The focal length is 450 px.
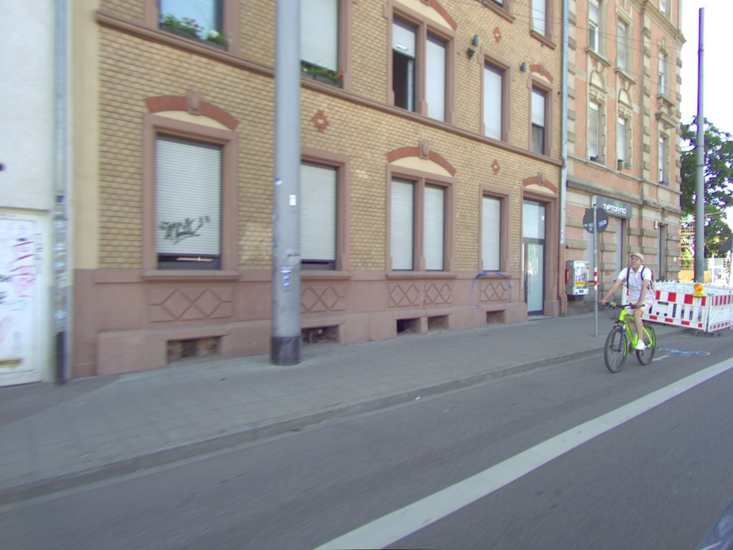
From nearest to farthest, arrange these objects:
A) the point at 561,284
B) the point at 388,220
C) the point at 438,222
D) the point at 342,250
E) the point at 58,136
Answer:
the point at 58,136 → the point at 342,250 → the point at 388,220 → the point at 438,222 → the point at 561,284

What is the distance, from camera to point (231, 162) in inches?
285

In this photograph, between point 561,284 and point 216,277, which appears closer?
point 216,277

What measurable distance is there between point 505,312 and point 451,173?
3.88 meters

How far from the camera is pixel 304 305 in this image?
8094mm

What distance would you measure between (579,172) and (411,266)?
7843 mm

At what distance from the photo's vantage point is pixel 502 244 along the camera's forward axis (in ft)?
39.2

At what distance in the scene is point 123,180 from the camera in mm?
6352

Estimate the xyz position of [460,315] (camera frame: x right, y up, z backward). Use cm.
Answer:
(222, -91, -1060)

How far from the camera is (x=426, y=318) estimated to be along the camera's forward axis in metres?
9.87

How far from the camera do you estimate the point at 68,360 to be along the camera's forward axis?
5.98 metres

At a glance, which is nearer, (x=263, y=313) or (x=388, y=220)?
(x=263, y=313)

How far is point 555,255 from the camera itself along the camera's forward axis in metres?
13.5

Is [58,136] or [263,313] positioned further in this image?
[263,313]

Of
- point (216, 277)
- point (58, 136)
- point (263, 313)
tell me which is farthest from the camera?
point (263, 313)

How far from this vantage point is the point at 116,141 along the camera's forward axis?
248 inches

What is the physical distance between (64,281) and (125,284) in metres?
0.69

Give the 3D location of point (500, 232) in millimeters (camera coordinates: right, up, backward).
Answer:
(3573, 1090, -11978)

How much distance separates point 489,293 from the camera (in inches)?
449

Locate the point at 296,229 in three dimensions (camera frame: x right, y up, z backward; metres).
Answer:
(-1.24, 0.77, -8.18)

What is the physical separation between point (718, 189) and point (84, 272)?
3150 cm

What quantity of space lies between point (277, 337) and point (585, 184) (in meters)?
11.7

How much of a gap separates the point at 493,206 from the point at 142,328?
8.62 m
